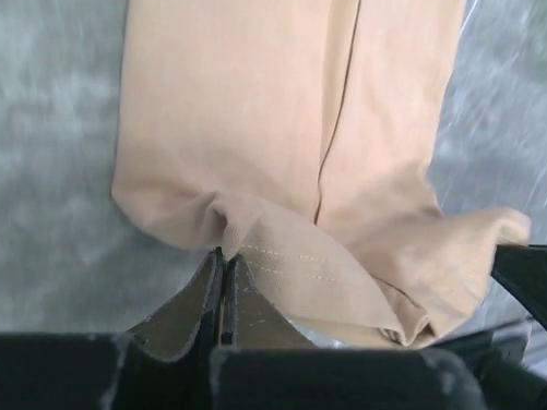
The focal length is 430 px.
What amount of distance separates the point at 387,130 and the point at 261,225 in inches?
6.35

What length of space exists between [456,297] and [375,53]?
0.145 m

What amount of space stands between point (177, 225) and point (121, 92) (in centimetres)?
6.1

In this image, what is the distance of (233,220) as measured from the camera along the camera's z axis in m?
0.146

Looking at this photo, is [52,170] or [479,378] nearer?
[52,170]

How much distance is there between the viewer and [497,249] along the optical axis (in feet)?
0.799

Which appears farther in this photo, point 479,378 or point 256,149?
point 479,378

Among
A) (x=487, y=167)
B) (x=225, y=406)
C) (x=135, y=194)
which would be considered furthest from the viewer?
(x=487, y=167)

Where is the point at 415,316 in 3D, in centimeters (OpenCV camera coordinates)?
(6.2, 4.9, 18.9)

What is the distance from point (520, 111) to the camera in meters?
0.406

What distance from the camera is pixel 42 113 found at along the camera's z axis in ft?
0.521

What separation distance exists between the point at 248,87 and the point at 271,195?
5.8cm

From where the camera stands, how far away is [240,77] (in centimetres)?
20.7

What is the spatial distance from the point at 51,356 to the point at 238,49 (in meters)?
0.192

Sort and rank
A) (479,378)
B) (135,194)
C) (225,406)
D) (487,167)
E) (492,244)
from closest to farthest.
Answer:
(225,406) < (135,194) < (492,244) < (487,167) < (479,378)

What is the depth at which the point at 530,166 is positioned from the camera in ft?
1.467

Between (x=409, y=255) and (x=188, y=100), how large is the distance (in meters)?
0.131

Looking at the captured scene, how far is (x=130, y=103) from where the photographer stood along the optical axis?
17.9 centimetres

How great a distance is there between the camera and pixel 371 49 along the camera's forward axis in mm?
255

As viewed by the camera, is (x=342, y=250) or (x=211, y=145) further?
(x=211, y=145)

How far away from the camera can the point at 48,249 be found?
171mm

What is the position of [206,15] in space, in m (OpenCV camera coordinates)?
(-0.030, -0.085, 0.191)

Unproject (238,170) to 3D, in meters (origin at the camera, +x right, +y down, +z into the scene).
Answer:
(-0.018, -0.017, 0.217)
